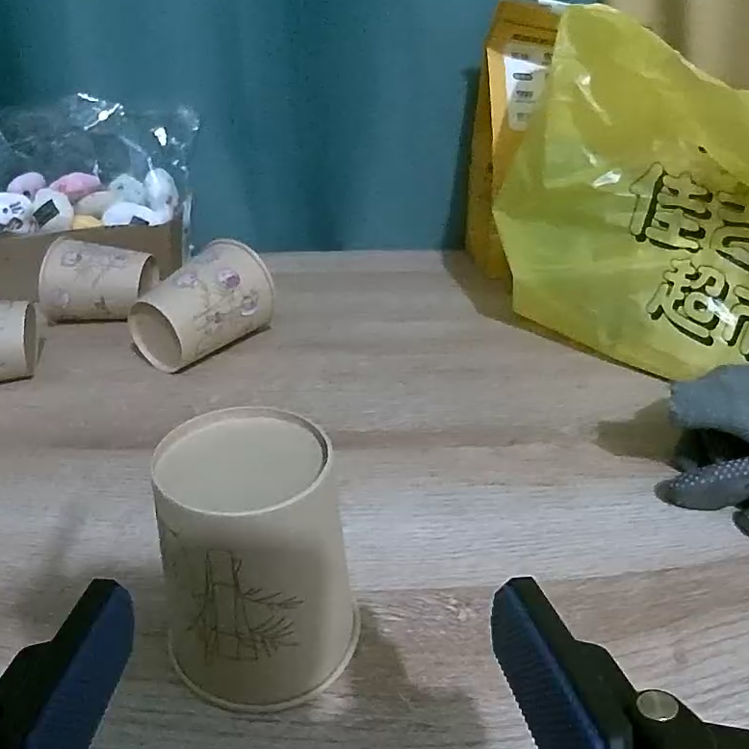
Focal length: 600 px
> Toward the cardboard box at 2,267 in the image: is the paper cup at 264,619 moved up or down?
up
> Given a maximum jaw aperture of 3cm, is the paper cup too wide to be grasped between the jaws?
yes
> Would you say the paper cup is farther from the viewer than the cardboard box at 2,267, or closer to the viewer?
closer
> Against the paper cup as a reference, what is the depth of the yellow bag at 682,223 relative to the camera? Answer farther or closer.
farther
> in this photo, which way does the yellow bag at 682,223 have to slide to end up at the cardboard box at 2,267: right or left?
left
